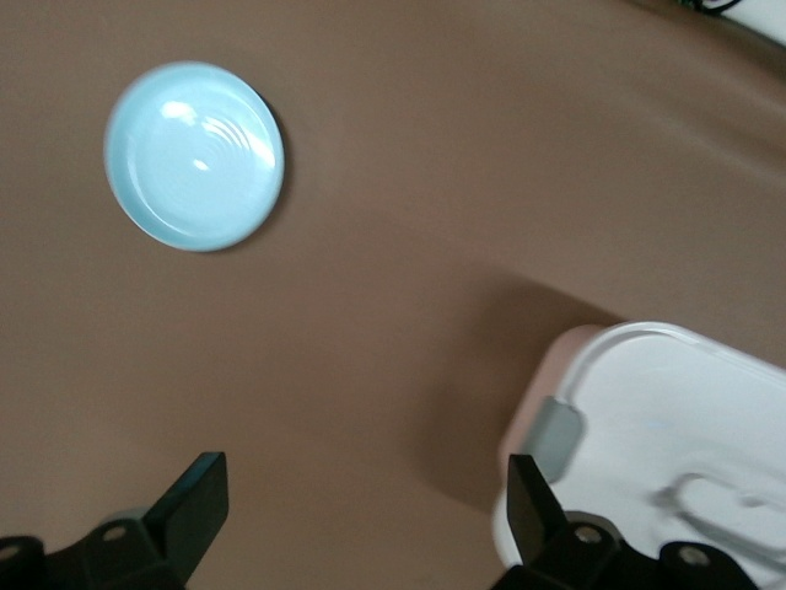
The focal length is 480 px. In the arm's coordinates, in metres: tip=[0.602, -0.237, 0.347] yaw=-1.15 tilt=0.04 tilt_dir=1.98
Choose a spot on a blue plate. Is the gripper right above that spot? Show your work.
Blue plate: at (192, 141)
Spot straight below the gripper: (402, 329)
Error right in the picture ≈ -0.215 m
Error up in the picture ≈ 0.202 m
Picture right, in the arm's axes = (cos(yaw), sin(yaw)) = (cos(-1.15), sin(-1.15)) = (0.408, -0.913)
Picture up, in the arm's axes = (-sin(yaw), cos(yaw)) = (0.913, 0.408)
Move = error right × picture right + error up × picture up = -0.215 × (0.408, -0.913) + 0.202 × (0.913, 0.408) = (0.097, 0.279) m
New position = tip + move = (0.602, -0.237) + (0.097, 0.279) = (0.699, 0.042) m
Distance to move = √(0.097² + 0.279²) = 0.295 m
Lined up (within 0.02 m)? 0.295 ≥ 0.02, so no
